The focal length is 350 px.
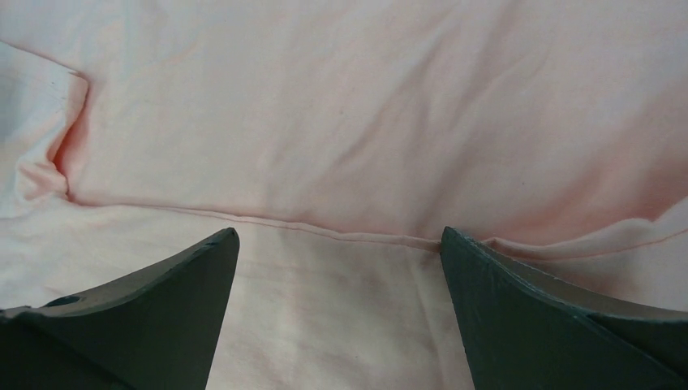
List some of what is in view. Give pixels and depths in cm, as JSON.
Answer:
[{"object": "shirt", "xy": [341, 122], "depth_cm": 17.3}]

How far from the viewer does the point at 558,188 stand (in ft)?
0.45

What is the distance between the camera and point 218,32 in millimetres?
206

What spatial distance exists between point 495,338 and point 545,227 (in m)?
0.06

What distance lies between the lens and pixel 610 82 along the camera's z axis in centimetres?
13.5

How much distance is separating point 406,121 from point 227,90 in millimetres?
106

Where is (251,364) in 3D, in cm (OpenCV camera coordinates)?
(-4.6, 8.6, 17.8)

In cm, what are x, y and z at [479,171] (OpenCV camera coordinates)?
(5.8, -1.0, 14.8)

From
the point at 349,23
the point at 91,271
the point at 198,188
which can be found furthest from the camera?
the point at 91,271

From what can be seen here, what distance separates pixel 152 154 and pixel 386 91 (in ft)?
0.49

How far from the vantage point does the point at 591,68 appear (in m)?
0.14

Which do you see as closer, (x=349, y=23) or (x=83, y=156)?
(x=349, y=23)

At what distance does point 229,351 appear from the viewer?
0.18m

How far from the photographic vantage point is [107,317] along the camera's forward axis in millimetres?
68

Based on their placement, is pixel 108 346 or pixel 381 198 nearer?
pixel 108 346

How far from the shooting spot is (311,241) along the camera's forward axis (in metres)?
0.17

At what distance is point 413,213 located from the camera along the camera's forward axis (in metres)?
0.16
